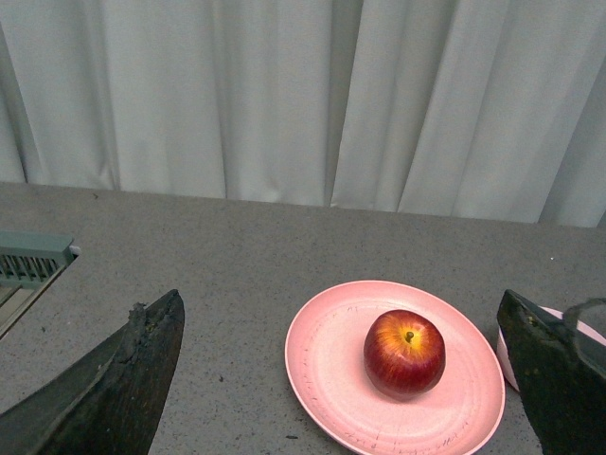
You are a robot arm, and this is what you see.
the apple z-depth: 0.344 m
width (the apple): 0.076 m
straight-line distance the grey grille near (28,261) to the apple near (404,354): 0.582 m
